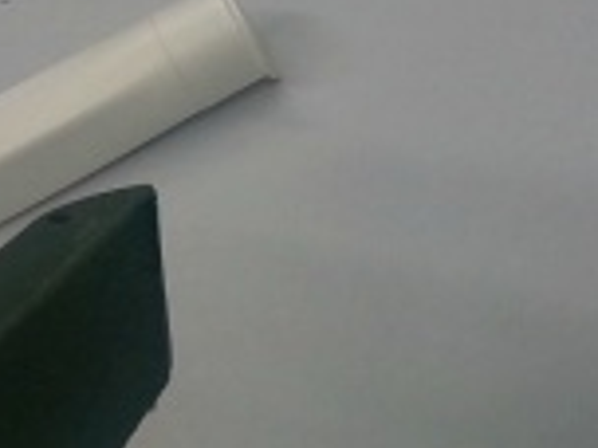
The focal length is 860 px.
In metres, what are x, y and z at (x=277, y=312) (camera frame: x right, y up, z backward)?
(-0.003, -0.017, -0.174)

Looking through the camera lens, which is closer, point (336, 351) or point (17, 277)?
point (17, 277)

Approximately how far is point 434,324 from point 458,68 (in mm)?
62

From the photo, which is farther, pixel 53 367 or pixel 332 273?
pixel 332 273

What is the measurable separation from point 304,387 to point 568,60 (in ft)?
0.29

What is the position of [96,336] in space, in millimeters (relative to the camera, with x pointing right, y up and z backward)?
(-19, -10, -87)

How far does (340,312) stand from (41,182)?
7.4 cm

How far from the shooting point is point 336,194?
184 mm

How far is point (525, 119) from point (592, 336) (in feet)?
0.17

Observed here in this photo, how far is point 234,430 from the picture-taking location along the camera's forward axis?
166mm

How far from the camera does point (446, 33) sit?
0.643ft

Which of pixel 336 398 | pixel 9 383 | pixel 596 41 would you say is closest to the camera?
pixel 9 383

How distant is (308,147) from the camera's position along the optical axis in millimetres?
192

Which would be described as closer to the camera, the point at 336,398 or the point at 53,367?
the point at 53,367

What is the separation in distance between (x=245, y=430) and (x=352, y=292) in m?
0.03

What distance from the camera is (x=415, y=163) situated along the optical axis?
18.1cm

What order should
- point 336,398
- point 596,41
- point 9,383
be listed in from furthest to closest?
point 596,41 → point 336,398 → point 9,383

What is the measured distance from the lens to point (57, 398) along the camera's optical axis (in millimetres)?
81

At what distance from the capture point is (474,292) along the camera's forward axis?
0.16 metres

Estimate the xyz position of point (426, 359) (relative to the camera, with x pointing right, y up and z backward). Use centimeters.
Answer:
(2.4, -2.5, -16.0)

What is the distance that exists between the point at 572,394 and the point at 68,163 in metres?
0.12

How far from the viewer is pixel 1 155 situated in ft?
0.63

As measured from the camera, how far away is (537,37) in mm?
187
